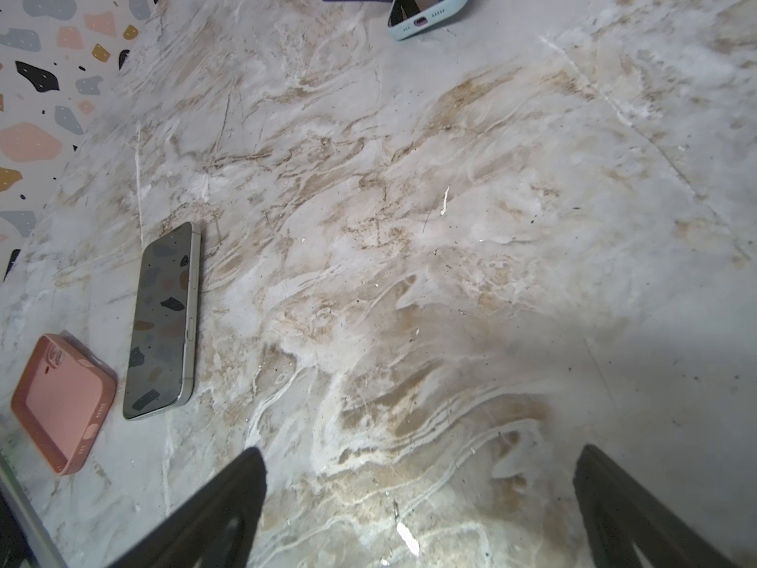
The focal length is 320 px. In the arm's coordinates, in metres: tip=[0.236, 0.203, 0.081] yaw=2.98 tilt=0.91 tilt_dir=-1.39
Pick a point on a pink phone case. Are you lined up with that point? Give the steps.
Pink phone case: at (64, 395)
Where the gripper would land if it went straight down: (476, 444)
Error right in the picture ≈ -0.382 m
Error up in the picture ≈ 0.031 m
Picture right, in the arm's axes = (cos(yaw), sin(yaw)) = (cos(2.98), sin(2.98)) = (-0.987, 0.161)
Picture up, in the arm's axes = (-sin(yaw), cos(yaw)) = (-0.161, -0.987)
Move = error right × picture right + error up × picture up = -0.382 × (-0.987, 0.161) + 0.031 × (-0.161, -0.987) = (0.372, -0.092) m
Target = tip + move = (0.236, 0.203) + (0.372, -0.092) = (0.608, 0.111) m
Length of the move = √(0.372² + (-0.092)²) = 0.383 m
Lined up (within 0.02 m)? 0.383 ≥ 0.02, so no
